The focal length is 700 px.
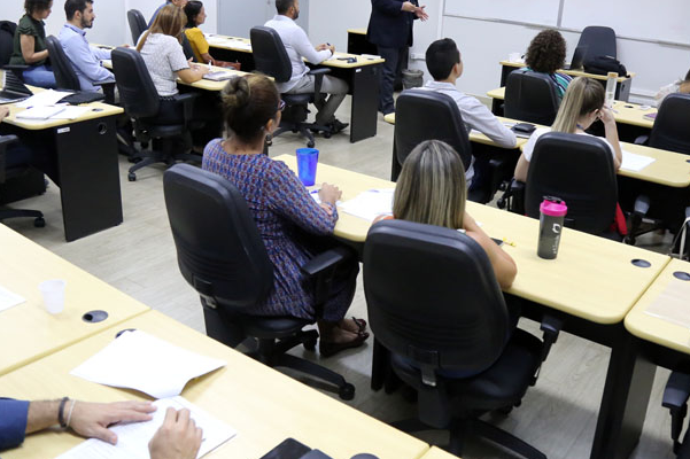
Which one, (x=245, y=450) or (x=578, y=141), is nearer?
(x=245, y=450)

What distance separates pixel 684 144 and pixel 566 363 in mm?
1849

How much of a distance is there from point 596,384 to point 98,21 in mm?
6364

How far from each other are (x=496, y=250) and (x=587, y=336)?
48 centimetres

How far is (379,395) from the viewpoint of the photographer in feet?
9.35

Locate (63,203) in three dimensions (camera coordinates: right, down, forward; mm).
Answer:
(-1641, -154, 4166)

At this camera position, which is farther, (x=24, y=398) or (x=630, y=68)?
(x=630, y=68)

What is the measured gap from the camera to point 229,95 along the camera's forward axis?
2.37m

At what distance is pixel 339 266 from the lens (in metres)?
2.64

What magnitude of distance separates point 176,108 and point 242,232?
3.30 m

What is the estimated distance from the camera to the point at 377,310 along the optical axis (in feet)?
6.97

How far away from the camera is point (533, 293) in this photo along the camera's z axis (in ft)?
7.01

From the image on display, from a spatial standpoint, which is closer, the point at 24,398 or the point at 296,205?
the point at 24,398

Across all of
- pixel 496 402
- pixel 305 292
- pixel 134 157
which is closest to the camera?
pixel 496 402

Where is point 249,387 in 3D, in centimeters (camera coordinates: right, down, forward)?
(-22, 37, 166)

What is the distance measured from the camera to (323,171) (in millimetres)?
3183

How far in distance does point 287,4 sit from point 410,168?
439cm

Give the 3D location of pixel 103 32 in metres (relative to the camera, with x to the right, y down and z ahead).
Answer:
(-2.55, -2.09, 7.44)

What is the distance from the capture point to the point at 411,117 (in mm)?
3857

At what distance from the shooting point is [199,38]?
6.20 m

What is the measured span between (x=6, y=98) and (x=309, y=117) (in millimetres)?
3247

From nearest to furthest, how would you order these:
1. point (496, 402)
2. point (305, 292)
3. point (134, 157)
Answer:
1. point (496, 402)
2. point (305, 292)
3. point (134, 157)

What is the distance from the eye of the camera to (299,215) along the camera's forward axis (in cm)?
243
